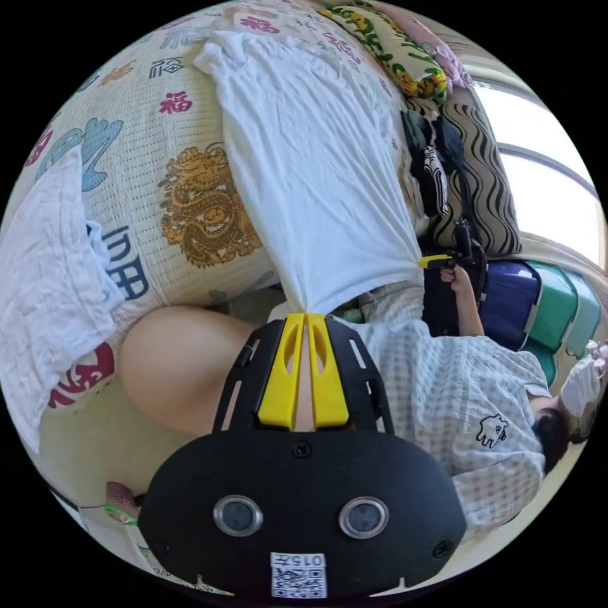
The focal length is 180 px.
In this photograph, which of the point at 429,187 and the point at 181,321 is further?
the point at 429,187

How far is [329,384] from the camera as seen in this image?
74 mm

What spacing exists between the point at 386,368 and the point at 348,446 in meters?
0.41

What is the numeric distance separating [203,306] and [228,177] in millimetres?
233

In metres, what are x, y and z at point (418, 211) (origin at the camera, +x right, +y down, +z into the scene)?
(0.580, -0.510, 0.741)

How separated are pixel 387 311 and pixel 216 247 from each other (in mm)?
527

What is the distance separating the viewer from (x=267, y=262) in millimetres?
320

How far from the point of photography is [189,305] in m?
0.26

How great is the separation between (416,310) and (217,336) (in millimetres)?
635

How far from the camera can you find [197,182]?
0.20m

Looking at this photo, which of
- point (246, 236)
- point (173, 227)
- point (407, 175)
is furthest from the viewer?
point (407, 175)

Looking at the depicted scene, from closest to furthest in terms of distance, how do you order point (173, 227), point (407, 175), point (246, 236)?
point (173, 227) < point (246, 236) < point (407, 175)

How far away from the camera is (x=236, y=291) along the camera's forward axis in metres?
0.33

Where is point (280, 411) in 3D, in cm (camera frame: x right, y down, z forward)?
(-1.0, 4.0, 6.3)

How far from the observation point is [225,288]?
0.30 meters

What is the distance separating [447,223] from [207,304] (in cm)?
147.9

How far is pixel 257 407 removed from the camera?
0.06 m

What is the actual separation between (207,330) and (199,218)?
0.567ft

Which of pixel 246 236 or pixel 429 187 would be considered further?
pixel 429 187

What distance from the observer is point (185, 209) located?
0.20 meters

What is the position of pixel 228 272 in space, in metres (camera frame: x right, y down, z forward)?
(-0.136, -0.065, 0.286)

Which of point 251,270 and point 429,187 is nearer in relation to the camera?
point 251,270

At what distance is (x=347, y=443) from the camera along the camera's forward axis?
0.154 ft
